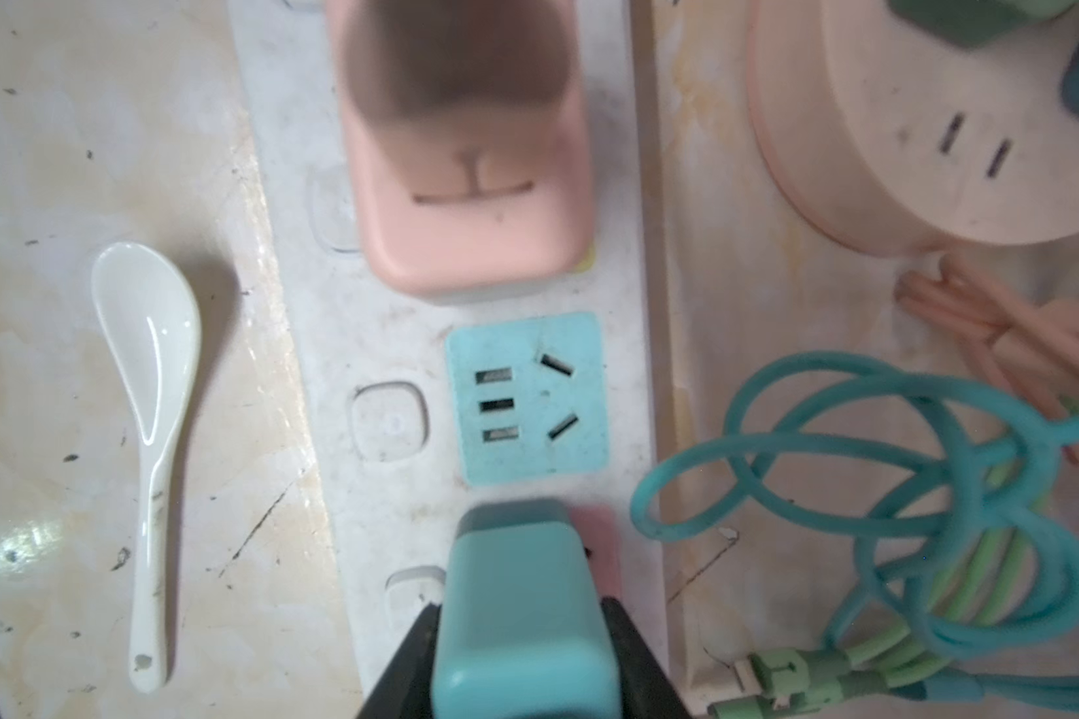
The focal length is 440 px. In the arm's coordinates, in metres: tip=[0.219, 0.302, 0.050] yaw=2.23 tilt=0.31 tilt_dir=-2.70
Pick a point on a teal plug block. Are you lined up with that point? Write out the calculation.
Teal plug block: at (524, 676)
Going straight down, the gripper lands at: (503, 523)
Error right in the image ≈ 0.000 m
Error up in the image ≈ 0.014 m, after correcting for the viewing angle (in raw pixels, the point is below the landing spot)
Image right, in the arm's axes = (cos(yaw), sin(yaw)) = (cos(2.23), sin(2.23)) = (-0.612, 0.790)
Image up, in the arm's axes = (-sin(yaw), cos(yaw)) = (-0.790, -0.612)
Move = error right * image right + error up * image up = 0.000 * (-0.612, 0.790) + 0.014 * (-0.790, -0.612) = (-0.011, -0.009) m
New position = tip + move = (0.219, 0.302) + (-0.011, -0.009) = (0.208, 0.293) m
Length of the move = sqrt((-0.011)^2 + (-0.009)^2) = 0.014 m
Lined up (within 0.02 m)? 0.014 < 0.02, so yes
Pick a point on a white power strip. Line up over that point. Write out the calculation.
White power strip: at (367, 336)
Going straight down, the gripper lands at: (503, 523)
Error right in the image ≈ -0.030 m
Error up in the image ≈ 0.056 m
Image right, in the arm's axes = (cos(yaw), sin(yaw)) = (cos(2.23), sin(2.23)) = (-0.612, 0.790)
Image up, in the arm's axes = (-sin(yaw), cos(yaw)) = (-0.790, -0.612)
Move = error right * image right + error up * image up = -0.030 * (-0.612, 0.790) + 0.056 * (-0.790, -0.612) = (-0.026, -0.058) m
New position = tip + move = (0.219, 0.302) + (-0.026, -0.058) = (0.193, 0.244) m
Length of the move = sqrt((-0.026)^2 + (-0.058)^2) = 0.064 m
Lined up already (within 0.02 m)? 0.064 >= 0.02, so no
